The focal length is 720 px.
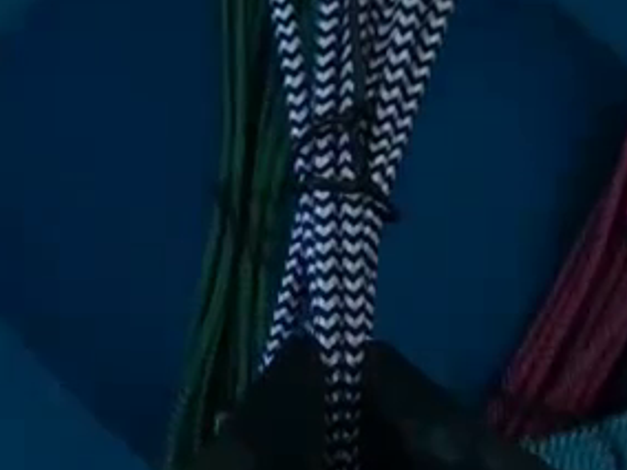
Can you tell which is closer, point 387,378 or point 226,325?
point 387,378

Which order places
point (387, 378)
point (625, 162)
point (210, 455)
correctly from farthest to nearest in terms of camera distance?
point (625, 162), point (387, 378), point (210, 455)

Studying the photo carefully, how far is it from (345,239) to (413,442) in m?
0.034

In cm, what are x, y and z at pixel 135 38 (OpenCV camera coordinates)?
(-4.7, -5.1, 18.6)

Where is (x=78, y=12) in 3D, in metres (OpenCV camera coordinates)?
(-0.062, -0.059, 0.187)

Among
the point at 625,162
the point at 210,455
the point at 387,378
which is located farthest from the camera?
the point at 625,162

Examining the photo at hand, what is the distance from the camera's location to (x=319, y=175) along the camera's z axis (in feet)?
0.335

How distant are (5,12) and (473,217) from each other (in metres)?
0.134

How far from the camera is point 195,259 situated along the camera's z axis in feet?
0.613

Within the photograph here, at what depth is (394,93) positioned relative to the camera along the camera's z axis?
102 mm

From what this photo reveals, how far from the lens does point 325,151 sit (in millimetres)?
103

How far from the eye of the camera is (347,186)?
0.101 m

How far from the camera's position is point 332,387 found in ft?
0.312

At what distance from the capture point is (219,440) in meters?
0.072

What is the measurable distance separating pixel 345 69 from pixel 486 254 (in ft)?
0.312

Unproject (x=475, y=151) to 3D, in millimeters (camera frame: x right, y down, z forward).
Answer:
(41, -21, 185)

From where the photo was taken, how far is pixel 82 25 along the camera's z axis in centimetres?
18.7

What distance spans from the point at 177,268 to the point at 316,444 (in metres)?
0.121

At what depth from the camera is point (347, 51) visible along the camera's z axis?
10.3 cm

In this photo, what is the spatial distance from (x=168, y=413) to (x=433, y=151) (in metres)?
0.097

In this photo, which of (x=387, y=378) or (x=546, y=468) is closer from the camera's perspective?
(x=546, y=468)

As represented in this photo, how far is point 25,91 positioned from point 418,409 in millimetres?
150

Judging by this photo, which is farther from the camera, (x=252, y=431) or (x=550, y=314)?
(x=550, y=314)
